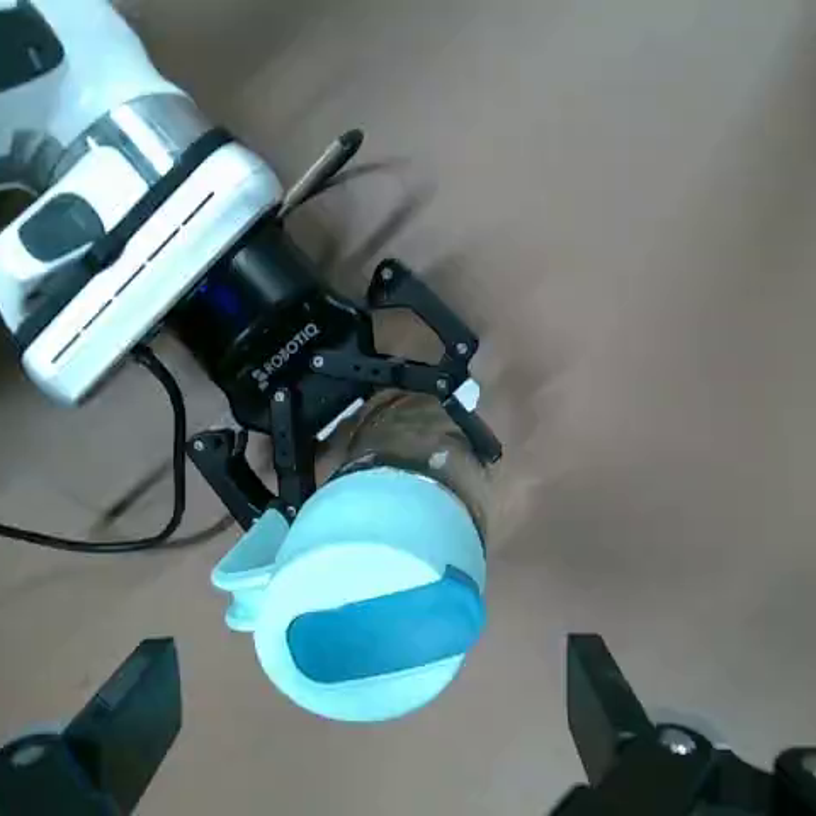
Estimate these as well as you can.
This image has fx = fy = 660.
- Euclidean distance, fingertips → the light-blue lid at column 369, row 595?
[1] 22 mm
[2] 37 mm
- [1]
